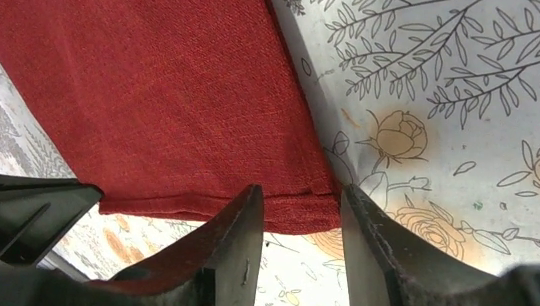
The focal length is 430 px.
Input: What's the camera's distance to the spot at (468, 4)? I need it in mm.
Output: ~101 millimeters.
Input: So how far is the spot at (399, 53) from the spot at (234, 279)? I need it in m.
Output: ~0.076 meters.
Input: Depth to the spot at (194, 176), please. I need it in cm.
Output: ~23.0 centimeters.
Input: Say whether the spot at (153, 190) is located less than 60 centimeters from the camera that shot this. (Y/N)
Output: Y.
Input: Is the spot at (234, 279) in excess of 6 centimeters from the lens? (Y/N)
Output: Y.
